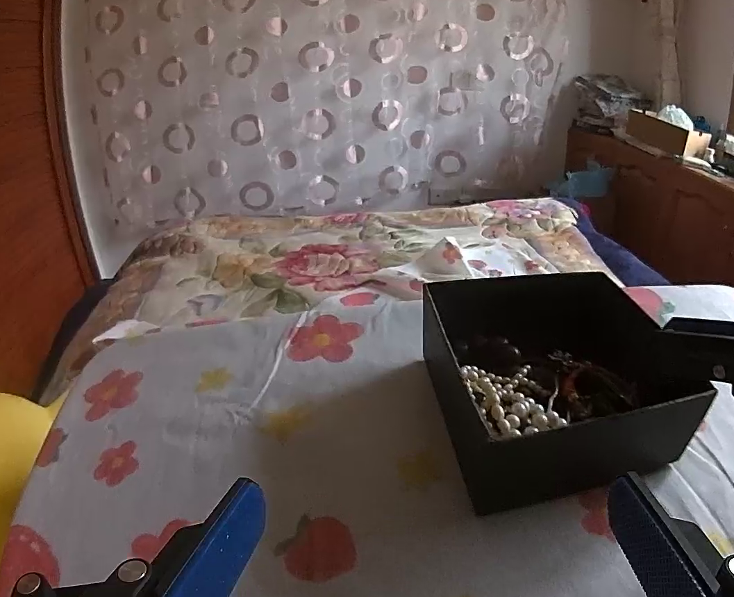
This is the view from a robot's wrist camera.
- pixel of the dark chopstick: not found
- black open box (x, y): <578, 456>
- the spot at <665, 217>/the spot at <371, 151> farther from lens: the spot at <371, 151>
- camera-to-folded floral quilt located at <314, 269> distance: 1.038 m
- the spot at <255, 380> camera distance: 0.275 m
